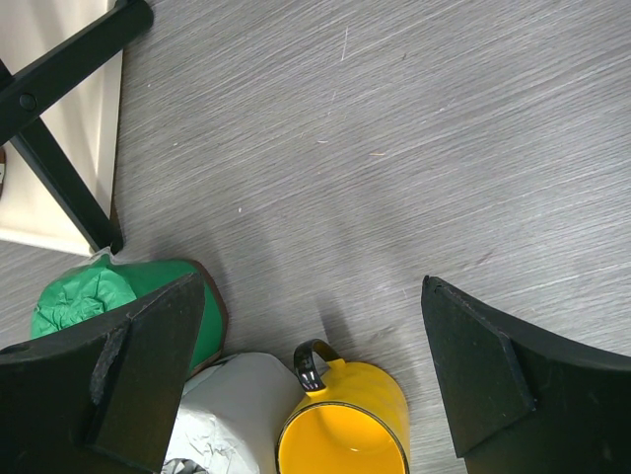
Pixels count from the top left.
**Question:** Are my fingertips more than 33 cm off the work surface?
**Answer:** no

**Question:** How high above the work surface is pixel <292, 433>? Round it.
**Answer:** Measured up from the work surface, pixel <292, 433> is at 8 cm.

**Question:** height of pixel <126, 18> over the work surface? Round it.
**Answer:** Measured up from the work surface, pixel <126, 18> is at 3 cm.

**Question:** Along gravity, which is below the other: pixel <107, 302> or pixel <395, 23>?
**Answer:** Of pixel <107, 302> and pixel <395, 23>, pixel <395, 23> is lower.

